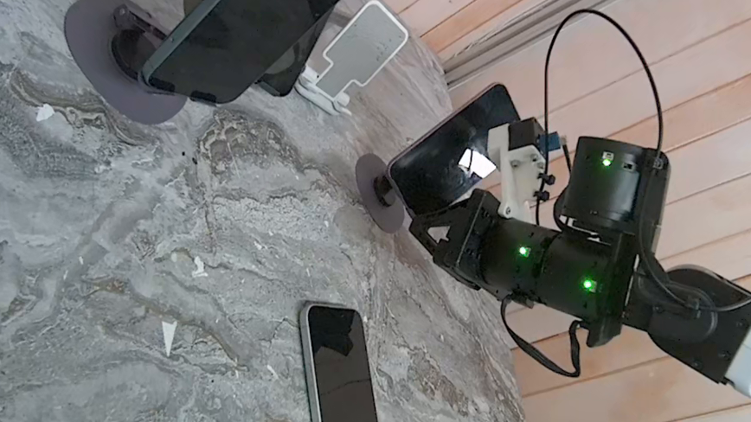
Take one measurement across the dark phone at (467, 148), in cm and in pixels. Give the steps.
Real size ≈ 14.2 cm
Opposite edges: (402, 198), (516, 111)
Size in the image = √((516 − 402)² + (198 − 111)²) = 143 px
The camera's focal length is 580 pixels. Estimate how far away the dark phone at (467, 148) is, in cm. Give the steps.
Distance from the camera = focal length × real size / size in the image = 580 × 14.2 / 143 = 57.6 cm
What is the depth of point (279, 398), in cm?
39.5
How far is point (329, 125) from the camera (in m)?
0.57
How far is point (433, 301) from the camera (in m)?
0.64
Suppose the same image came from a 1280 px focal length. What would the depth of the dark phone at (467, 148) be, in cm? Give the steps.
Distance from the camera = focal length × real size / size in the image = 1280 × 14.2 / 143 = 127.1 cm
